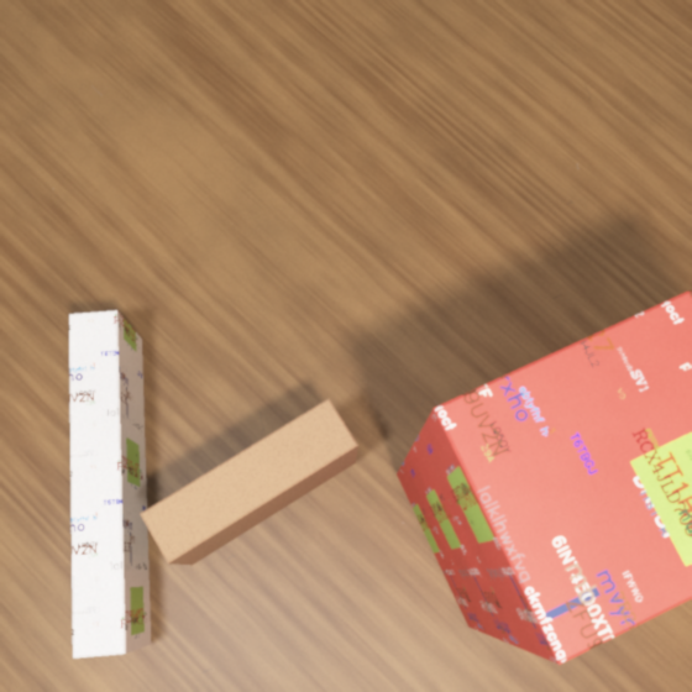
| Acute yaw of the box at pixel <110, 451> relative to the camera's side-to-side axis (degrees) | 85 |
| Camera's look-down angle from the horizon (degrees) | 76 |
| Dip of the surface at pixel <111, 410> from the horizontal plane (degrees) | 2 |
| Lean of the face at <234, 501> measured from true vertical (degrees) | 90 |
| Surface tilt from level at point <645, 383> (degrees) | 0 |
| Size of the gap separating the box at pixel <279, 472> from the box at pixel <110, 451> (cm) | 1.0 |
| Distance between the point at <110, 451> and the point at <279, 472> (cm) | 7.5 |
